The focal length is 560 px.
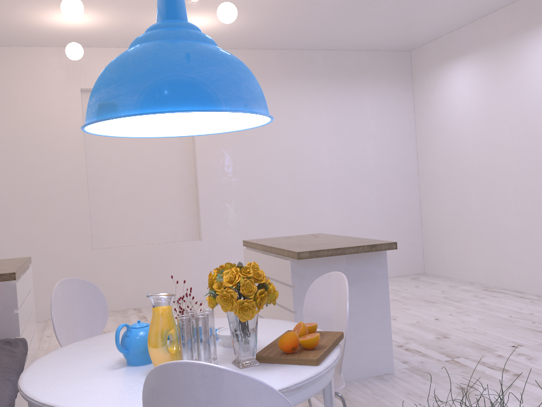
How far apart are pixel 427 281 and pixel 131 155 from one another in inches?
151

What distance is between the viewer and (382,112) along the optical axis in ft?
24.0

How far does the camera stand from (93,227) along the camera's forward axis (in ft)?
20.7

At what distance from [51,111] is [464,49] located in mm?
4649

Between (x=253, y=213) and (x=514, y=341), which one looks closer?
(x=514, y=341)

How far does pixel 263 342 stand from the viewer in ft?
7.02

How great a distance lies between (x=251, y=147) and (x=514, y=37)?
120 inches

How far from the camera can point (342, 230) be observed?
713 cm

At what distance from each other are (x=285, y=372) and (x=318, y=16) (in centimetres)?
461

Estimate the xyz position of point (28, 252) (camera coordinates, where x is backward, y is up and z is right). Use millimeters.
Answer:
(-5954, -526, -2584)

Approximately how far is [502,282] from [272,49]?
3.75 m

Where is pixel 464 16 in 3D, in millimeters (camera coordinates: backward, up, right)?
(-6052, 1993, 2056)

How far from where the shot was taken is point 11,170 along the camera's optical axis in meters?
5.90

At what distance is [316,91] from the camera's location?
7028 mm

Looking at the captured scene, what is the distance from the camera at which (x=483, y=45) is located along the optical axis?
616 cm

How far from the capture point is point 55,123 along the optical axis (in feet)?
19.8

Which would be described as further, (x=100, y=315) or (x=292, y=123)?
(x=292, y=123)

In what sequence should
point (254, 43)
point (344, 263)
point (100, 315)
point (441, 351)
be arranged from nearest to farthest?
point (100, 315)
point (344, 263)
point (441, 351)
point (254, 43)

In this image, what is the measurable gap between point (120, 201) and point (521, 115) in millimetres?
4368

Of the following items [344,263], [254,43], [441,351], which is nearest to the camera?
[344,263]

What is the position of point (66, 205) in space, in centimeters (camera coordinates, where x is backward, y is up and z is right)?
(-608, -2, -223)

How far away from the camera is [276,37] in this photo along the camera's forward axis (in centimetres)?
635

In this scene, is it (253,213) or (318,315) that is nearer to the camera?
(318,315)
